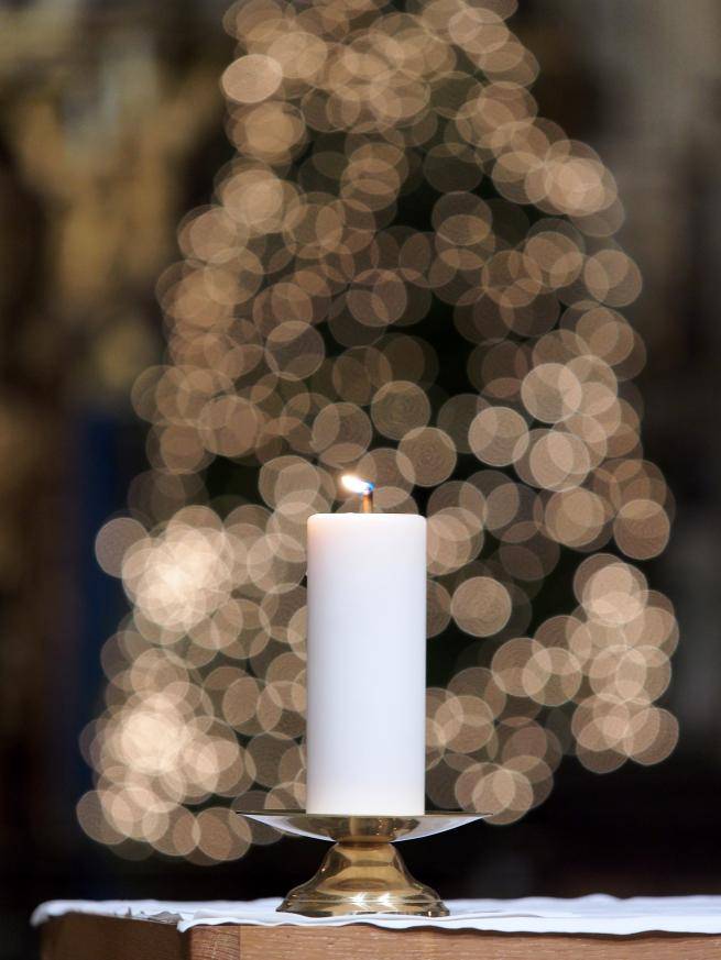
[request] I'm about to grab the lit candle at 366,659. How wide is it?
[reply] Best guess: 0.07 meters.
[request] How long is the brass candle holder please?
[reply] Estimated 0.15 meters.
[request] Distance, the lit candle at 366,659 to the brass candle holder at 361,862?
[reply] Looks like 0.12 meters.
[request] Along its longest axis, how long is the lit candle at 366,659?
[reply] Somewhere around 0.20 meters.
